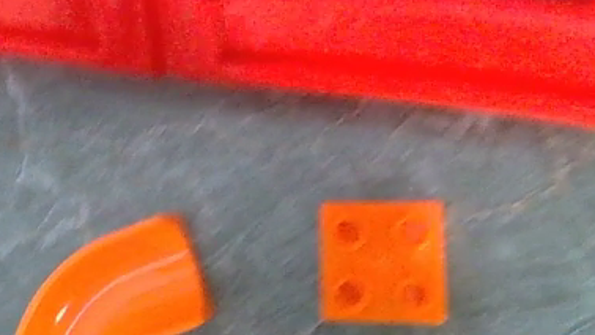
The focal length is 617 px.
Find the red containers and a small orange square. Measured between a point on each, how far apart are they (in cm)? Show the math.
Red containers: pixel (173, 8), depth ≈ 14.2 cm
Small orange square: pixel (381, 262), depth ≈ 16.1 cm
Difference in the image plane ≈ 8.2 cm
Depth difference = 16.1 − 14.2 = 1.9 cm
Total distance = √(difference in the image plane² + depth difference²) = √(8.2² + 1.9²) = 8.4 cm
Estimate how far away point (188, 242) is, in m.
0.18
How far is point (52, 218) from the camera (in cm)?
19.5
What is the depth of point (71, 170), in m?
0.20
